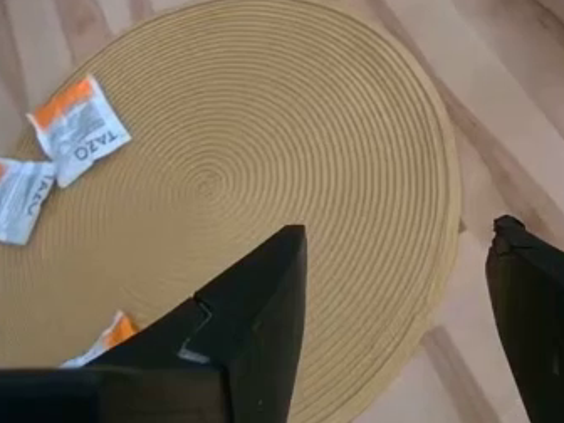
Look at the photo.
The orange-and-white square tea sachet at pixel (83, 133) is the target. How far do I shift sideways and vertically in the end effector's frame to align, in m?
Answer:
0.229 m to the left, 0.077 m down
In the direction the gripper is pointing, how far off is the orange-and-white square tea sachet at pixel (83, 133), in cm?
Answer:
31.9 cm
